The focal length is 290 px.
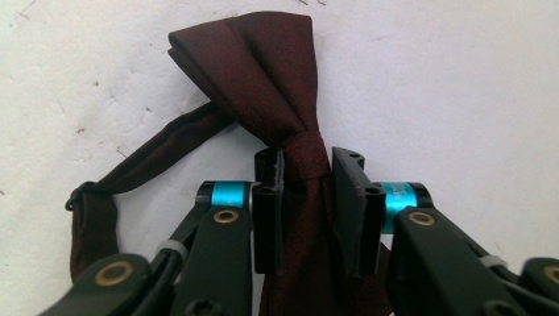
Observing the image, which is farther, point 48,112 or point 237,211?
point 48,112

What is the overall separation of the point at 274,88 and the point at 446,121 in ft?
0.247

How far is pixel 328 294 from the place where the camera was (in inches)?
3.50

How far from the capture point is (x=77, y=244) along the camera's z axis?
84 mm

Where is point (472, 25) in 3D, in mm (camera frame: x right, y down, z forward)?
(86, -59, 126)

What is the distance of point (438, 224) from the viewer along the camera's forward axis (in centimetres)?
6.7

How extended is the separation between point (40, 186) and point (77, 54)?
5.7 centimetres

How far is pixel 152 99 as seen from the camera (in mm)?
119

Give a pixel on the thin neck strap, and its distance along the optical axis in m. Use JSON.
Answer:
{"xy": [132, 171], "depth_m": 0.108}

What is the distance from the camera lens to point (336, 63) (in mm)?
122

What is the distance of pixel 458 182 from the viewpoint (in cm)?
11.4

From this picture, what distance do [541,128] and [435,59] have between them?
0.051m

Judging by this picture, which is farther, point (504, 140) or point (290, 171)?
point (504, 140)

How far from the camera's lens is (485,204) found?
113mm

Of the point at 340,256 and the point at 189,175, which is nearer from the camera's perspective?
the point at 340,256

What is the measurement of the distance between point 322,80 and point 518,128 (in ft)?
0.276

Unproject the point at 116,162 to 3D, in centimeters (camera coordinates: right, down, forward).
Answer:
(-6.5, 0.2, 11.4)

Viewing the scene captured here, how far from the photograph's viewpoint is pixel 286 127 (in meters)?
0.093
